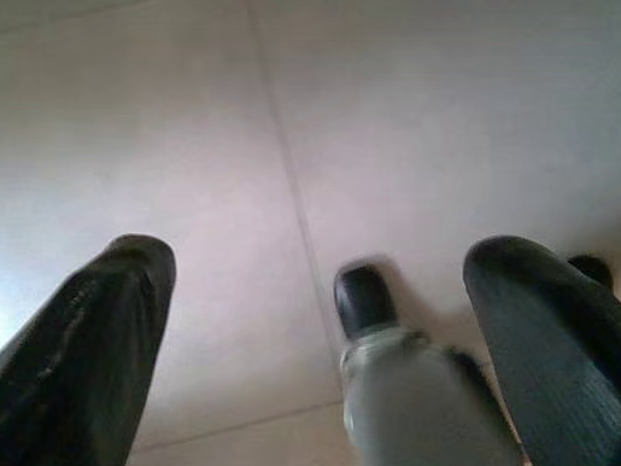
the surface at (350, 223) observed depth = 65 cm
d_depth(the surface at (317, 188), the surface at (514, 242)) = 55 cm
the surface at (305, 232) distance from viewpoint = 65 cm
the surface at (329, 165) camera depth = 65 cm
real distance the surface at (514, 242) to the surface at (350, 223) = 56 cm
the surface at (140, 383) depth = 8 cm
